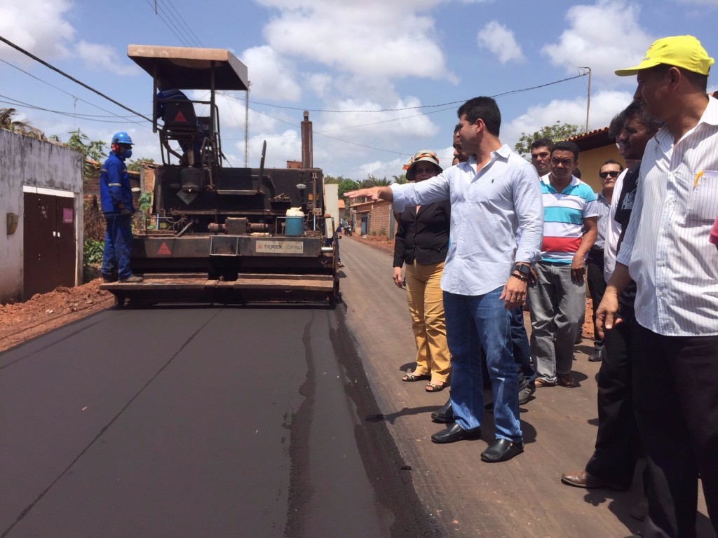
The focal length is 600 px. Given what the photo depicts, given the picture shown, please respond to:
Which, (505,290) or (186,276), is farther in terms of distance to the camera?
(186,276)

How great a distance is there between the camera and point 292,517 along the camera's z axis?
9.04 ft

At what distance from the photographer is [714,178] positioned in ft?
6.97

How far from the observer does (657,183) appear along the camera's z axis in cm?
235

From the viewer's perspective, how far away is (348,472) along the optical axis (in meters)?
3.25

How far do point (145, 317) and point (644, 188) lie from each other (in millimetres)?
6776

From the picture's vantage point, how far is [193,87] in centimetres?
1031

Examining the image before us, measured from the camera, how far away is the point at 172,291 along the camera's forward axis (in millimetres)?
8438

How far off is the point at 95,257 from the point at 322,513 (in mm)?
13134

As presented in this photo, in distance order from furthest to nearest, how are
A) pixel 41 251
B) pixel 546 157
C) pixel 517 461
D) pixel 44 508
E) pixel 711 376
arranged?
pixel 41 251
pixel 546 157
pixel 517 461
pixel 44 508
pixel 711 376

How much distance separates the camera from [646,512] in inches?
109

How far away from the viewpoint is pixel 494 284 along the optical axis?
11.1 feet

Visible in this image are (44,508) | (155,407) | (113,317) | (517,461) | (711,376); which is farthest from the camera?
(113,317)

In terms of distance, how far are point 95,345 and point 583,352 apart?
5186 mm

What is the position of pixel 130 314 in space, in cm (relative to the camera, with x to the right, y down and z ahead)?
(-310, 62, 810)

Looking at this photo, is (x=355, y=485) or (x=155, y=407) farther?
(x=155, y=407)

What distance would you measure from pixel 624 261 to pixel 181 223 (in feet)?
26.7

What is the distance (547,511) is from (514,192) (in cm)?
168

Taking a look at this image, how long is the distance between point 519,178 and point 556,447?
5.49 feet

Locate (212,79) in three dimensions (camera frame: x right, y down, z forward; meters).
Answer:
(-2.32, -3.00, 9.43)

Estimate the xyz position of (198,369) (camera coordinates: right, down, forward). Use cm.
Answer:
(-142, 89, 527)

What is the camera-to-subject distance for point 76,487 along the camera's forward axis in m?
3.03

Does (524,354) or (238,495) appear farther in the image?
(524,354)
